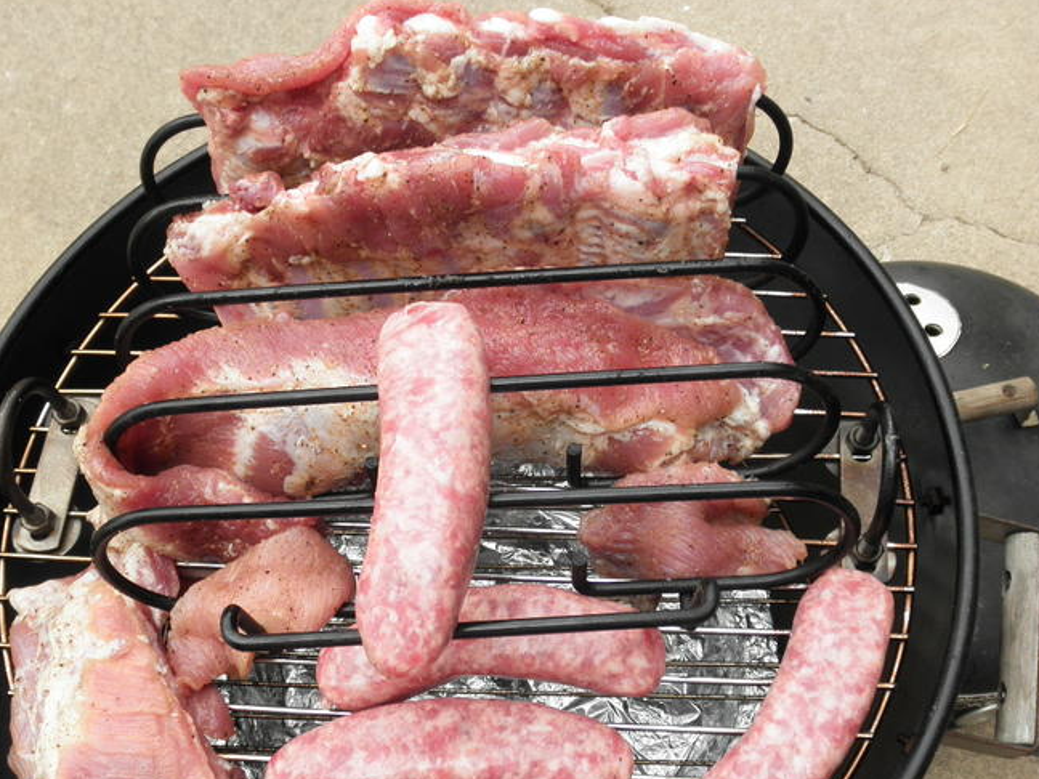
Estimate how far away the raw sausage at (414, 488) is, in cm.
41.1
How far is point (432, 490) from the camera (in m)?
0.392
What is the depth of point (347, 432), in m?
0.448
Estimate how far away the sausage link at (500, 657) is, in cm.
46.2
